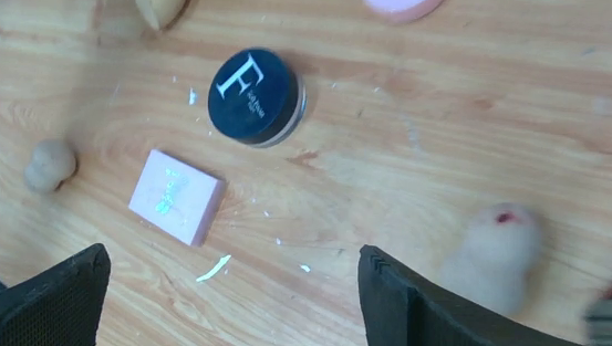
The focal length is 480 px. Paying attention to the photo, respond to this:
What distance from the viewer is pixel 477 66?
280 mm

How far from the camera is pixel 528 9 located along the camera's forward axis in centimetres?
27.5

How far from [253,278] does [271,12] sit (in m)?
0.19

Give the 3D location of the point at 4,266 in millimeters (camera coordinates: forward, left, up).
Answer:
(439, 301, -94)

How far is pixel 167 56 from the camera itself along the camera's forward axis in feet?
1.29

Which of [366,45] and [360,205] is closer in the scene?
[360,205]

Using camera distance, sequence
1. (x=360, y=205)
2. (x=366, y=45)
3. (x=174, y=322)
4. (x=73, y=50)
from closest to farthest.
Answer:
(x=360, y=205), (x=366, y=45), (x=174, y=322), (x=73, y=50)

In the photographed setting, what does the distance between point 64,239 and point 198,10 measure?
0.23 metres

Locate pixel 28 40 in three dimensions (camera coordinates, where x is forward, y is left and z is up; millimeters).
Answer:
(501, 308, 148)

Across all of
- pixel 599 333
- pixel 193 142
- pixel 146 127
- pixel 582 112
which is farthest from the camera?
pixel 146 127

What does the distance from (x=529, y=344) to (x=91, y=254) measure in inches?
4.16

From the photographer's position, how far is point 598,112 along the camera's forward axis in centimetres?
25.0

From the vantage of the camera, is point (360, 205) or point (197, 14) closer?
point (360, 205)

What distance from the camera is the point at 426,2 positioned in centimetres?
28.8

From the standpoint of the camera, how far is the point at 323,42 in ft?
1.08

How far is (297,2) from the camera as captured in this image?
1.134ft

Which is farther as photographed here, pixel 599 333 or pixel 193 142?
pixel 193 142

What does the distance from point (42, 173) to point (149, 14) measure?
165 mm

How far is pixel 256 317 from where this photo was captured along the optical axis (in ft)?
1.00

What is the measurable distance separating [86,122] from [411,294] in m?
0.40

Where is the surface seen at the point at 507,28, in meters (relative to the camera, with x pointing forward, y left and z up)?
(0.278, -0.109, 0.079)

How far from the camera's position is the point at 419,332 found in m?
0.10

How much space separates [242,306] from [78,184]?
0.21m
